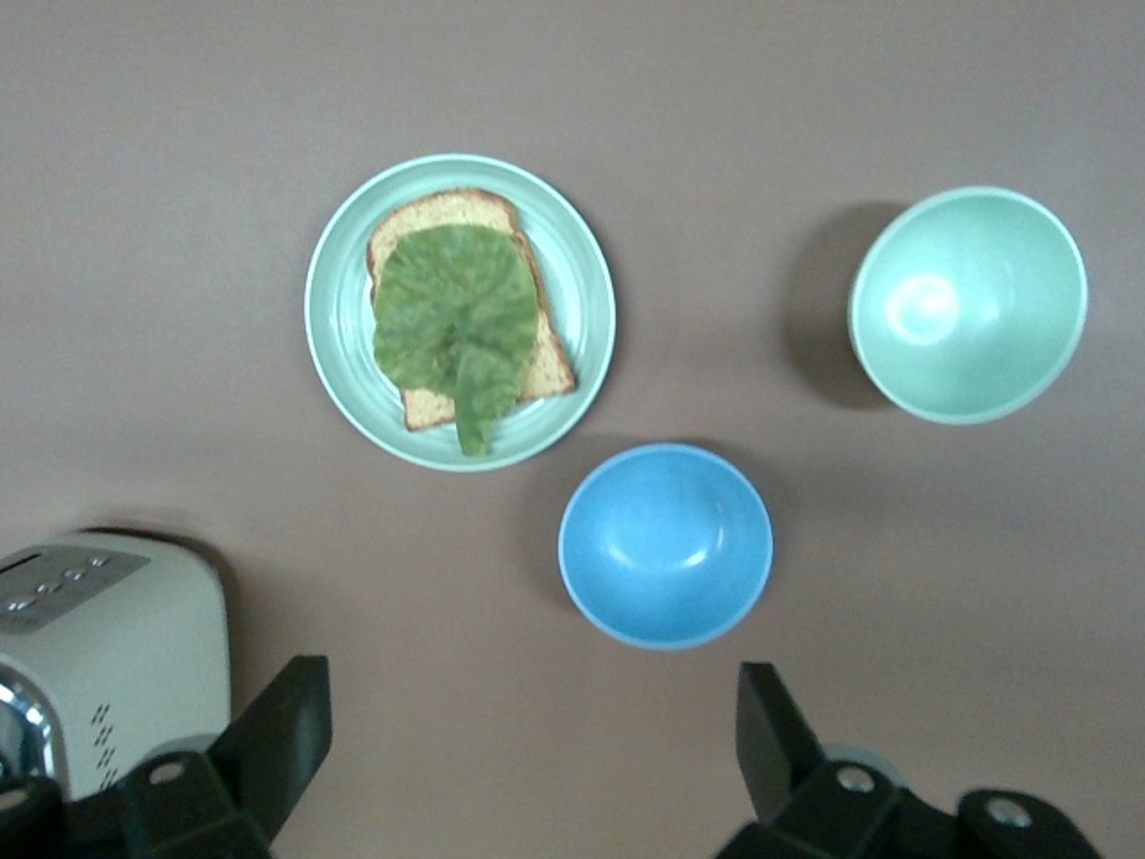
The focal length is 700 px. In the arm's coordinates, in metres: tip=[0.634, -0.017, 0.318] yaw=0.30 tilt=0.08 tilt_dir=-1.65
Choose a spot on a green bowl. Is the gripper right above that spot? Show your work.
Green bowl: at (968, 296)
Spot straight below the gripper: (576, 452)
Offset right in the image ≈ 0.251 m
Offset up in the image ≈ 0.101 m
Image right, in the arm's axes = (cos(yaw), sin(yaw)) = (cos(0.30), sin(0.30)) = (0.955, 0.296)
Image up, in the arm's axes = (-sin(yaw), cos(yaw)) = (-0.296, 0.955)
Move = offset right × image right + offset up × image up = 0.251 × (0.955, 0.296) + 0.101 × (-0.296, 0.955) = (0.210, 0.171) m
Target = tip + move = (0.634, -0.017) + (0.210, 0.171) = (0.844, 0.154) m
Length of the move = √(0.210² + 0.171²) = 0.271 m
Lined up (within 0.02 m)? 0.271 ≥ 0.02, so no
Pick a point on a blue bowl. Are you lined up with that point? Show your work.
Blue bowl: at (666, 528)
Spot straight below the gripper: (576, 452)
Offset right in the image ≈ 0.061 m
Offset up in the image ≈ -0.052 m
Image right, in the arm's axes = (cos(yaw), sin(yaw)) = (cos(0.30), sin(0.30)) = (0.955, 0.296)
Image up, in the arm's axes = (-sin(yaw), cos(yaw)) = (-0.296, 0.955)
Move = offset right × image right + offset up × image up = 0.061 × (0.955, 0.296) + (-0.052) × (-0.296, 0.955) = (0.074, -0.032) m
Target = tip + move = (0.634, -0.017) + (0.074, -0.032) = (0.708, -0.049) m
Length of the move = √(0.074² + (-0.032)²) = 0.081 m
Lined up (within 0.02 m)? 0.081 ≥ 0.02, so no
